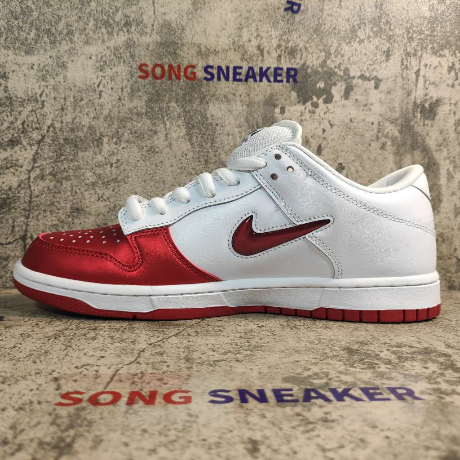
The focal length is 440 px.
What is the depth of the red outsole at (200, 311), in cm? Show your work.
Edge pixels: (22, 294), (435, 317)
Real size ≈ 30.0 cm
Apparent size = √((435 − 22)² + (317 − 294)²) = 414 px
Distance from the camera = focal length × real size ÷ apparent size = 440 × 30.0 ÷ 414 = 31.9 cm
